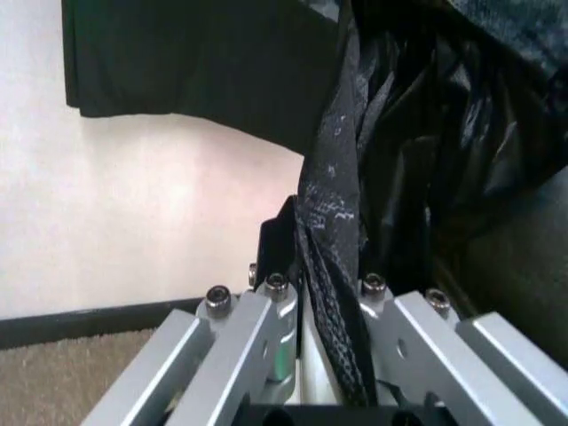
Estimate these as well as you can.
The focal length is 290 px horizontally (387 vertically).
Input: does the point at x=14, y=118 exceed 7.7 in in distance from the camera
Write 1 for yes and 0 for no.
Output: 1
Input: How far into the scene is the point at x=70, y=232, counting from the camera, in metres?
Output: Close to 0.353 m.
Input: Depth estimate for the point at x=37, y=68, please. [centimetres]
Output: I'd estimate 24.8 cm.
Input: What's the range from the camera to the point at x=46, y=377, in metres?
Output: Close to 0.420 m.
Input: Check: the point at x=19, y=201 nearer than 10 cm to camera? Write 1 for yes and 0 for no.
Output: 0
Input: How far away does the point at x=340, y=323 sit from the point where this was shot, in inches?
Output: 3.6 in from the camera.
